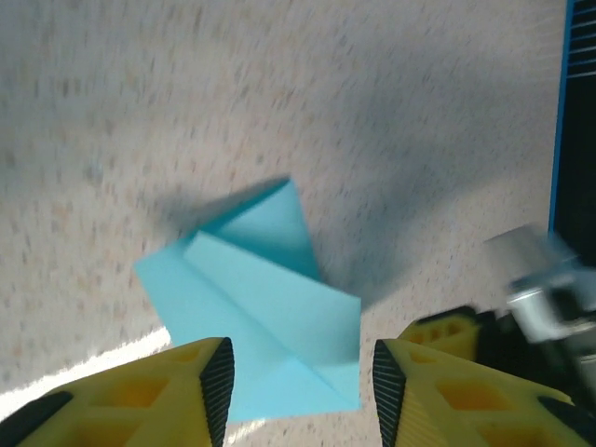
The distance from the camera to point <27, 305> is 13.4 cm.
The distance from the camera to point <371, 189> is 26.4 cm.
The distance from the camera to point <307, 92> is 21.3 cm.
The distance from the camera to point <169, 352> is 7.9 cm.
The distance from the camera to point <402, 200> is 29.4 cm.
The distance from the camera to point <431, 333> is 22.6 cm.
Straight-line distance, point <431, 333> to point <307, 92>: 16.6 cm.
